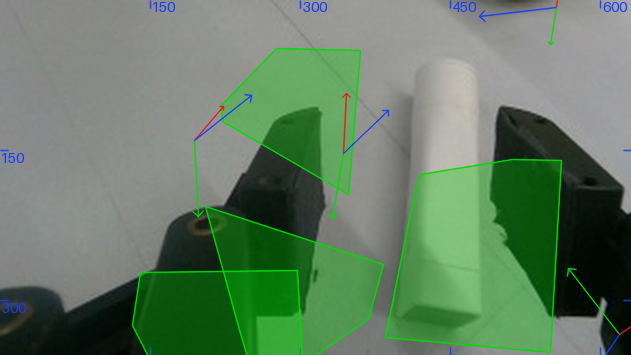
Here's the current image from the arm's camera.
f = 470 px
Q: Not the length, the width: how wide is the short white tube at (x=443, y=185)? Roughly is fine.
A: 22 mm
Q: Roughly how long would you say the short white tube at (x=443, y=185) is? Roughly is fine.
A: 89 mm
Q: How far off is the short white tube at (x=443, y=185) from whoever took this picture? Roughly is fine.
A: 143 mm
